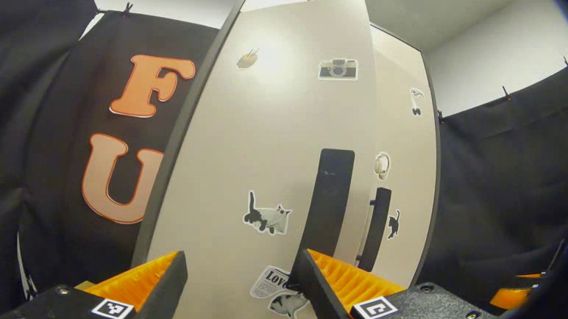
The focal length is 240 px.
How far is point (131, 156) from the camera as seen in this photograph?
0.68 metres

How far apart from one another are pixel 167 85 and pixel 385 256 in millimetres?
924

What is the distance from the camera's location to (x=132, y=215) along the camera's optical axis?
0.65 meters

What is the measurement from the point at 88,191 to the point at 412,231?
3.027 ft

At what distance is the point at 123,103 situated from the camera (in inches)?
27.66

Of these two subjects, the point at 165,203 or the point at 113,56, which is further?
the point at 113,56

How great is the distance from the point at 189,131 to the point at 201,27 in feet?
3.04

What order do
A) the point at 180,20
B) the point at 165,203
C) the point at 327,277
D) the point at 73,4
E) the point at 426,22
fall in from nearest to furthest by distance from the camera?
the point at 327,277 → the point at 165,203 → the point at 73,4 → the point at 180,20 → the point at 426,22

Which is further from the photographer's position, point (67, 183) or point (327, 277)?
point (67, 183)

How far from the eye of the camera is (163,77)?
788 mm

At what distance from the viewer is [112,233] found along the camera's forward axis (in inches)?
24.04

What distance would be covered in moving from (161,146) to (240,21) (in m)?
0.56

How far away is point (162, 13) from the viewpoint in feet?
2.98

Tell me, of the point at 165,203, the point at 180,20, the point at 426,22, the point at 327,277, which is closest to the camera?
the point at 327,277

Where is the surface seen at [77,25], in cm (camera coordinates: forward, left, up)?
(57.0, 90.5, 67.9)

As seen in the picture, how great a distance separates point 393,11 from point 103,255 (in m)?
2.34

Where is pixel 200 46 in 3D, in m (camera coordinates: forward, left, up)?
(0.887, 0.359, 0.572)

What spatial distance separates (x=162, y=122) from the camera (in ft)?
2.47

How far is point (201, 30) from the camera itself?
2.994 ft

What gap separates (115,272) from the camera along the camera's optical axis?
23.05 inches

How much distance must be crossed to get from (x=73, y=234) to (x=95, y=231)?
0.10 metres

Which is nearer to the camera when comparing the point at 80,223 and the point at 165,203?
the point at 165,203

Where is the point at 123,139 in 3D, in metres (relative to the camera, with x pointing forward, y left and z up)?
(0.681, 0.558, 0.071)
